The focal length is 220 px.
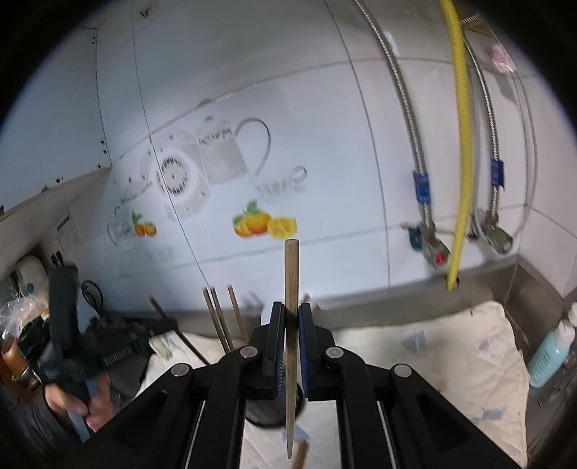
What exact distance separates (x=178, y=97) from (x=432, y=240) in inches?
16.88

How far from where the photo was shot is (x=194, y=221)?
34.8 centimetres

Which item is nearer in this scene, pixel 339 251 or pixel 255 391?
pixel 255 391

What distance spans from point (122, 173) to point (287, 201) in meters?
0.330

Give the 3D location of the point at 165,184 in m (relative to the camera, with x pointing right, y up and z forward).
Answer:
(-0.210, 0.110, 0.322)

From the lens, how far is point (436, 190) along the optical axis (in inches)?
10.55

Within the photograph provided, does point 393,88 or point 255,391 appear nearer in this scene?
point 255,391

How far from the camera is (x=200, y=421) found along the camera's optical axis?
4.4cm

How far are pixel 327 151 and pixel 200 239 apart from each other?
250mm

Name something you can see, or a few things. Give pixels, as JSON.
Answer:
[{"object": "lighter wooden chopstick", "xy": [290, 274]}, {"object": "teal bottle", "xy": [547, 357]}]

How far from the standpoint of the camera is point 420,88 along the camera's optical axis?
0.205 m

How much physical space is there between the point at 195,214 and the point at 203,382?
12.62 inches

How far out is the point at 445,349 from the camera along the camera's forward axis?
0.968 feet

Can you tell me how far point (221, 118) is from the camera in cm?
26.6

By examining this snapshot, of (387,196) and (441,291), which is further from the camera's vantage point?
(441,291)

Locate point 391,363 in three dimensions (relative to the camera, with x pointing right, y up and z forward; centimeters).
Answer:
(17.9, -20.1, 32.1)

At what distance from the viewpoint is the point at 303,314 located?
0.109 meters

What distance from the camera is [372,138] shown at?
0.839ft
